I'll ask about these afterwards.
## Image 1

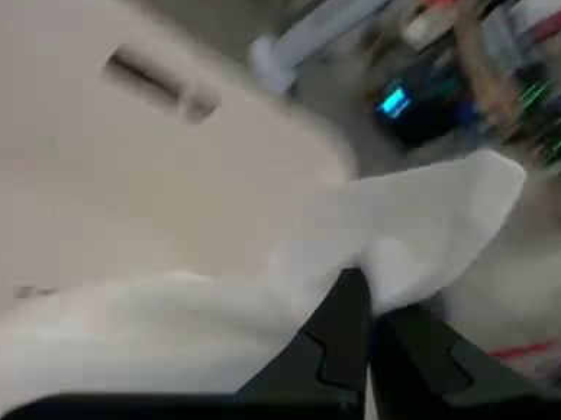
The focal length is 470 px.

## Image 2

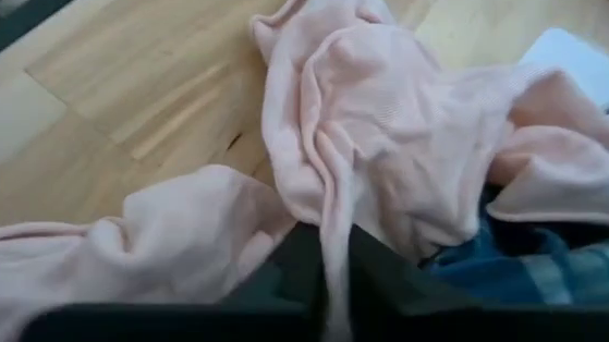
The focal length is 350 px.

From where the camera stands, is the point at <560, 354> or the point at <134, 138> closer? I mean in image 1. the point at <134, 138>
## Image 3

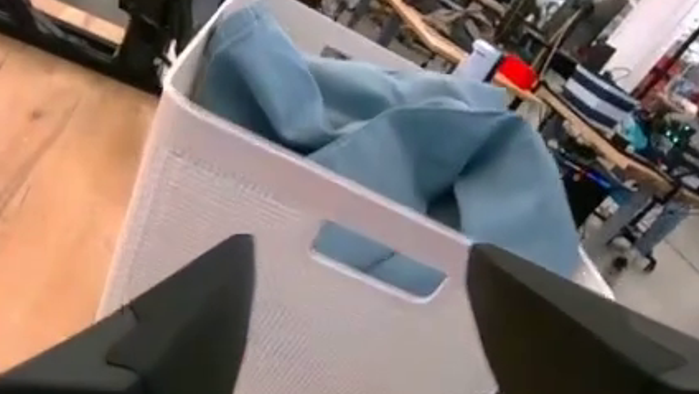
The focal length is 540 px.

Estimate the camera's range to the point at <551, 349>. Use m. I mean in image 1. about 2.72 meters
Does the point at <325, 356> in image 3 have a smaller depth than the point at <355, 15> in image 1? yes
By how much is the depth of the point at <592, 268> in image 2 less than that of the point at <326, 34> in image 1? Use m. 2.17 meters
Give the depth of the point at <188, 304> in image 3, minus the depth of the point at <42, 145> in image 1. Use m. -0.31 meters
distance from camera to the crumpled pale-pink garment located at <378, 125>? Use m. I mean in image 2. about 0.11 meters
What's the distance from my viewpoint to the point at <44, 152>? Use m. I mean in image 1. about 0.39 meters
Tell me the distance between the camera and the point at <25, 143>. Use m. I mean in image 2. about 0.09 meters
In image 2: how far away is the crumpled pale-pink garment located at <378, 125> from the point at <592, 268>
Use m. about 0.07 meters
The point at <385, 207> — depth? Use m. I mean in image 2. about 0.11 meters
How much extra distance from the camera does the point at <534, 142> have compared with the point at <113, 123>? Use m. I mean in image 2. about 0.02 meters
